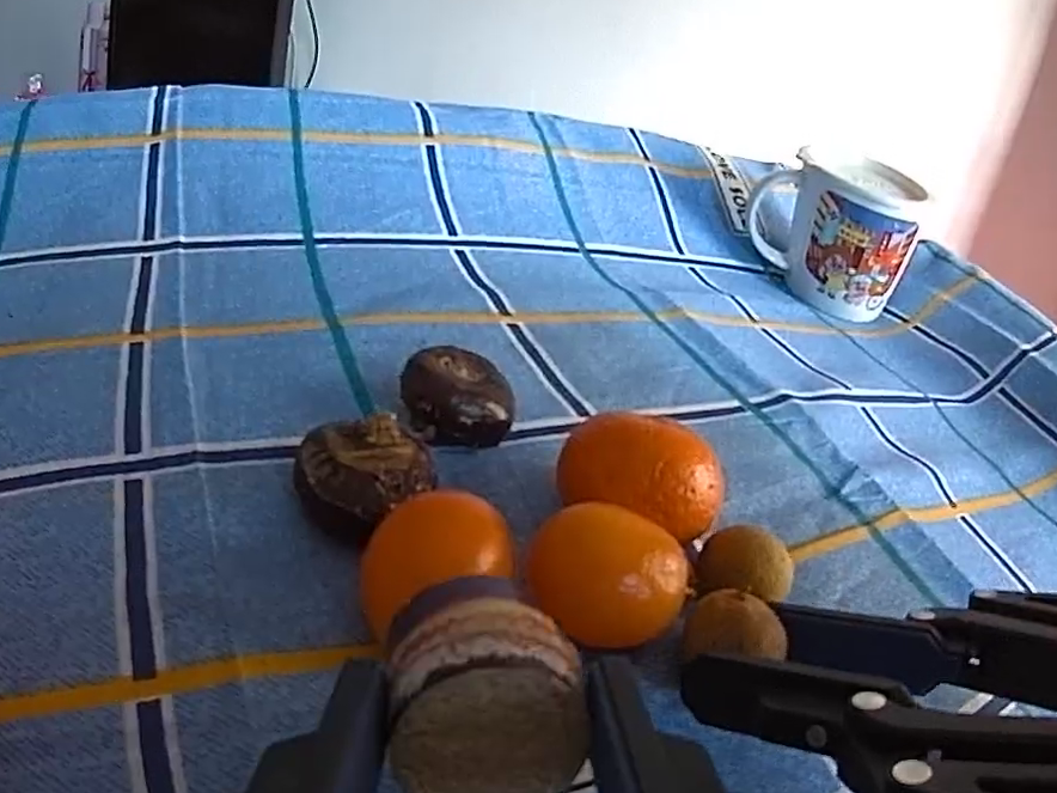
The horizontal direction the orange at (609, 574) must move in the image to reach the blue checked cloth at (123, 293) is left.
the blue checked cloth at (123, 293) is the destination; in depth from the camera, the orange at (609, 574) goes farther
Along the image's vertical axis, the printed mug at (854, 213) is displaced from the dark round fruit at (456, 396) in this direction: up.
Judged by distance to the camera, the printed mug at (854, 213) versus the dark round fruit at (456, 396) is farther.
